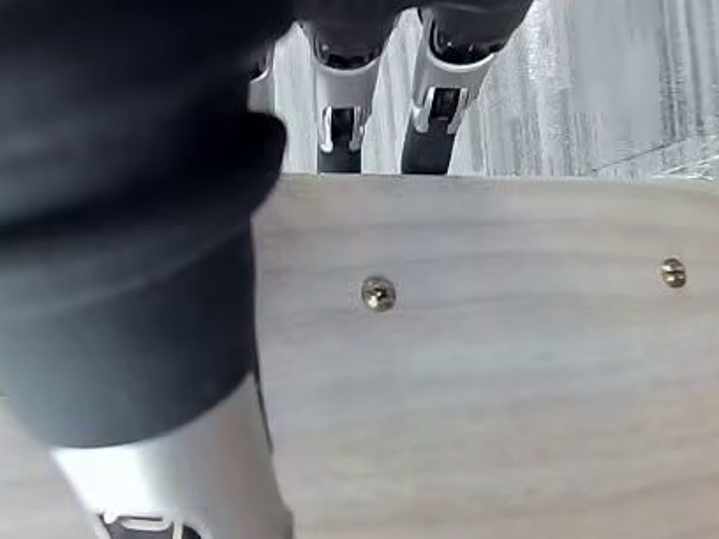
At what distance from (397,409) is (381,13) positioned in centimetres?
6.8

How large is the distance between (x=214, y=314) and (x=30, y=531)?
0.050 meters

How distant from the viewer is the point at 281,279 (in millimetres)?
101

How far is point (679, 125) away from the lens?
0.789 meters

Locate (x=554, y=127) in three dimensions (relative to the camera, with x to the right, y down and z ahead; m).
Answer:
(0.306, -0.223, 0.956)

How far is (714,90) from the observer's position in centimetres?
75.3

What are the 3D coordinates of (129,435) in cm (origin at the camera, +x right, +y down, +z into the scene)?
(-2.5, 1.8, 5.3)

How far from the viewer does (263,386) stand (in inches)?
3.66

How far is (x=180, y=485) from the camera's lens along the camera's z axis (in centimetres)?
5.7

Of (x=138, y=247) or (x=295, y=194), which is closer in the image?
(x=138, y=247)

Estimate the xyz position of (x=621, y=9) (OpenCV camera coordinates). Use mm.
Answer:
(355, -356, 854)

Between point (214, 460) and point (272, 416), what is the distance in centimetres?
3.4

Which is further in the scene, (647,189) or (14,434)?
(647,189)

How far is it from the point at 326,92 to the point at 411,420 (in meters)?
0.103

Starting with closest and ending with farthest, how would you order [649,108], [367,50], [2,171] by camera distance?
[2,171] → [367,50] → [649,108]

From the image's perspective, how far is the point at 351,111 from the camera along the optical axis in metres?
0.173

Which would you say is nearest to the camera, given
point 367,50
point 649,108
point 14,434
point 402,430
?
point 14,434

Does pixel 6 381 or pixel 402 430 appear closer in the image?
pixel 6 381

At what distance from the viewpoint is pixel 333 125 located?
0.180m

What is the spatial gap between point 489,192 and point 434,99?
0.171 ft

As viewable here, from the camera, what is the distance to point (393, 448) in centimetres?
10.4

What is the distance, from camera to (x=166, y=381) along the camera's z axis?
0.053 meters

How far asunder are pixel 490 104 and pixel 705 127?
38.7 cm
